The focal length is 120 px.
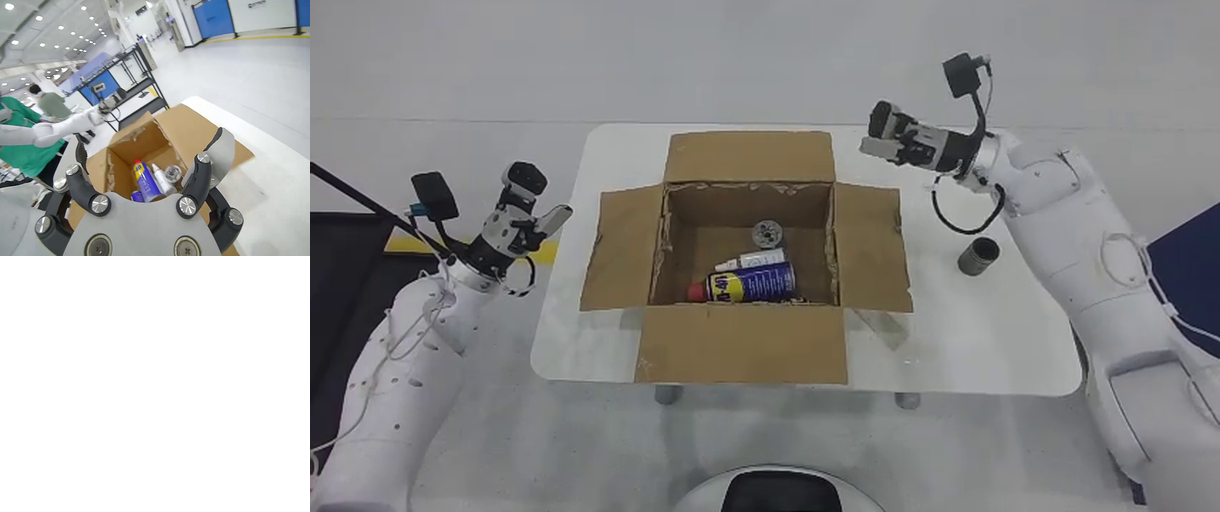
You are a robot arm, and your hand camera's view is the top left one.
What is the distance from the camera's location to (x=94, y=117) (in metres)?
0.585

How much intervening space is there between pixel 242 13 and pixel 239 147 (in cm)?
367.3

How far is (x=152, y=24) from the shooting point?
4.848 m

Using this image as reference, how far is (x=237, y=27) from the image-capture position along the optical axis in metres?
2.681

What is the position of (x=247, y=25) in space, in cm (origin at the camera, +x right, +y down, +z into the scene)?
(201.7, -220.4, 246.0)

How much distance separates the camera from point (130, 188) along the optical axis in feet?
1.456

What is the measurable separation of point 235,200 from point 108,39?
6816 millimetres

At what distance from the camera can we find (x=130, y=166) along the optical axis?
1.811 ft

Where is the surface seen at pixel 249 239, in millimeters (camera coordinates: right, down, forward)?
(205, 238, 250)

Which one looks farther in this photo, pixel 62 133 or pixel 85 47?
pixel 85 47

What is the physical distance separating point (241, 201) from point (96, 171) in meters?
0.433

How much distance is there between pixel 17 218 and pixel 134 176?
397 millimetres

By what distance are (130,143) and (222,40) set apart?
13.516 ft

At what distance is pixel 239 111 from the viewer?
1.337 m

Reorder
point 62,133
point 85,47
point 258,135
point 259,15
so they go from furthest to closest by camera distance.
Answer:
point 85,47
point 259,15
point 62,133
point 258,135

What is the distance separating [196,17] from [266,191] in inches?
189.59

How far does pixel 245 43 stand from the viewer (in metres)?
2.385

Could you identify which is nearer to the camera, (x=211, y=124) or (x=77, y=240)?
(x=77, y=240)

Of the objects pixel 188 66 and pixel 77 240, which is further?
pixel 188 66

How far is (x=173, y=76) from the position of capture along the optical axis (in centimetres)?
306.4

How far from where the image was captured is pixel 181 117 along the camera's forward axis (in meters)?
0.388

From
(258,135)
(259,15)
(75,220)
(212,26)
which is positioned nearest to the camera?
(75,220)

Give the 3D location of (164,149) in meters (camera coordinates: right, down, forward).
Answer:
(0.029, 0.098, 0.545)
